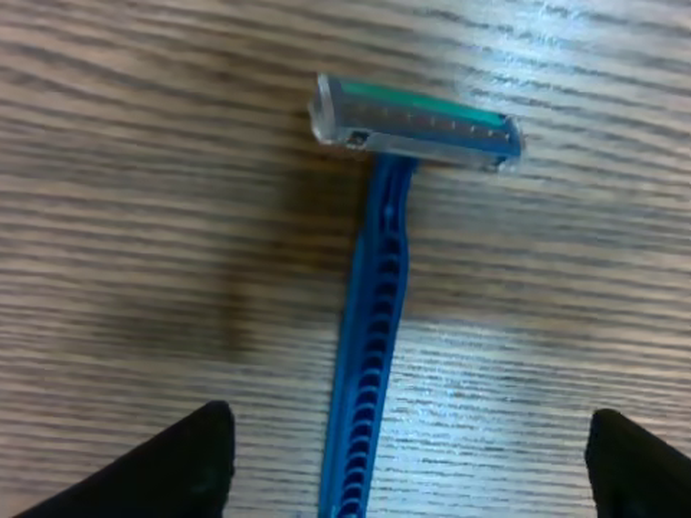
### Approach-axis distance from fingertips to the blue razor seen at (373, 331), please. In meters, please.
approximately 0.017m

